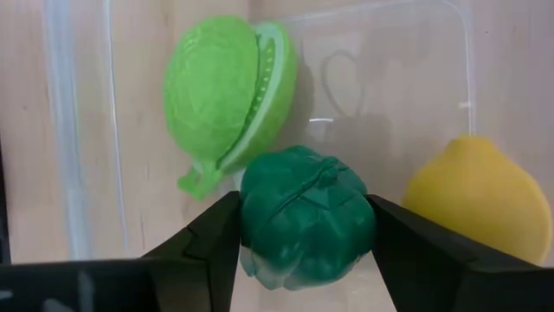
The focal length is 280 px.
true width of the dark green pepper - 4 cm
